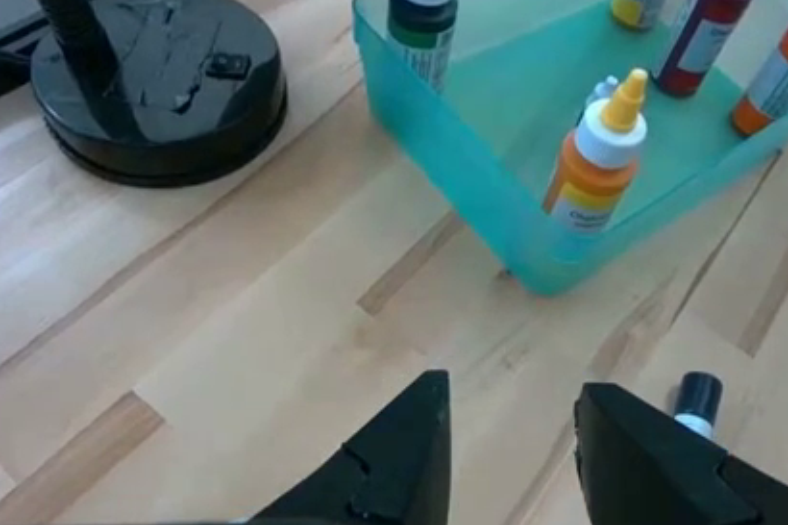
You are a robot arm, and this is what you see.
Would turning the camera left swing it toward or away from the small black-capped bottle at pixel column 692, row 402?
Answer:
Away from
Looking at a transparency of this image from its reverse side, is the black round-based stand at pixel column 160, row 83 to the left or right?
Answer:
Right
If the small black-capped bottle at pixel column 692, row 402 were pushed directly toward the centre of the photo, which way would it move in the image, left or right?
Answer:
Left
